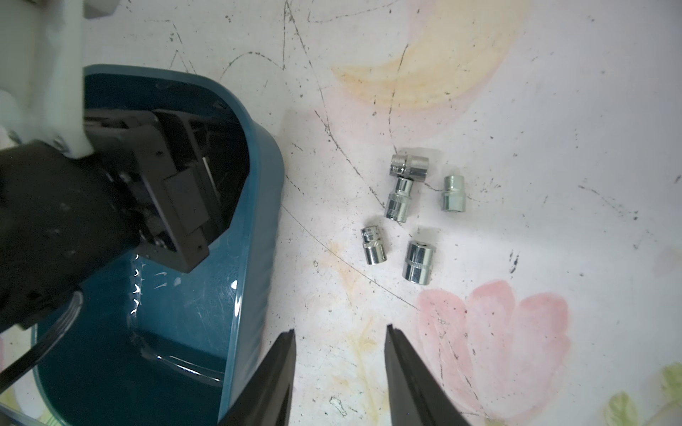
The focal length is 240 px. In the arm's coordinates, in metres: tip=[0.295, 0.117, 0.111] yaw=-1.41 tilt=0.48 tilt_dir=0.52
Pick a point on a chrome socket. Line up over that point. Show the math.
Chrome socket: pixel (373, 244)
Going straight down, the gripper lands at: (361, 274)
Offset right in the image ≈ 0.009 m
Offset up in the image ≈ 0.025 m
Image right, in the arm's axes = (cos(yaw), sin(yaw)) = (cos(-1.41), sin(-1.41)) = (0.160, -0.987)
Image up, in the arm's axes = (-sin(yaw), cos(yaw)) = (0.987, 0.160)
Move = offset right × image right + offset up × image up = 0.009 × (0.160, -0.987) + 0.025 × (0.987, 0.160) = (0.026, -0.005) m
Target = tip + move = (0.295, 0.117) + (0.026, -0.005) = (0.321, 0.112) m
Length of the move = √(0.026² + (-0.005)²) = 0.026 m
Lined up to begin with (within 0.02 m)? 0.026 ≥ 0.02, so no
